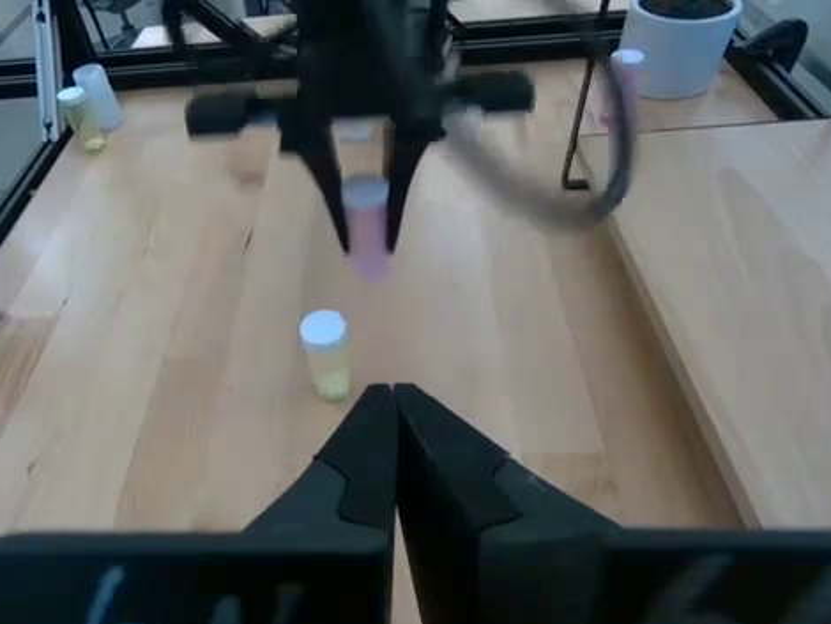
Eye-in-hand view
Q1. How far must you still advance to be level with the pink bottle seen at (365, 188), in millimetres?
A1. 233 mm.

